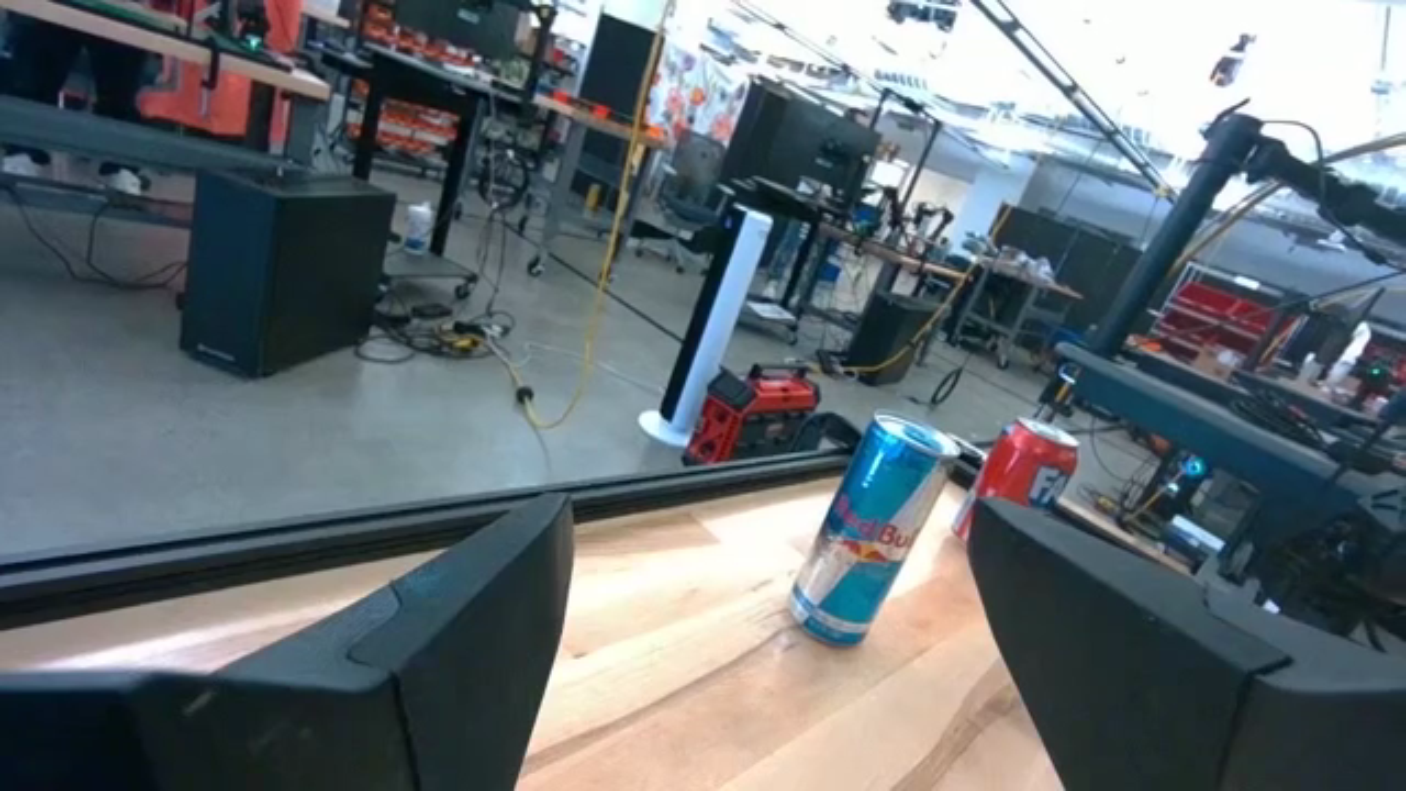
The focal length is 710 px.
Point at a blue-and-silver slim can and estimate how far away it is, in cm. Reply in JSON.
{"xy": [895, 475], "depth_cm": 38.2}
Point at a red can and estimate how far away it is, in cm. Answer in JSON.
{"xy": [1027, 471], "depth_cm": 51.8}
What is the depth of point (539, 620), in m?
0.090
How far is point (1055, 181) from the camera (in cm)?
478.0
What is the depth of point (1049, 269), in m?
4.626
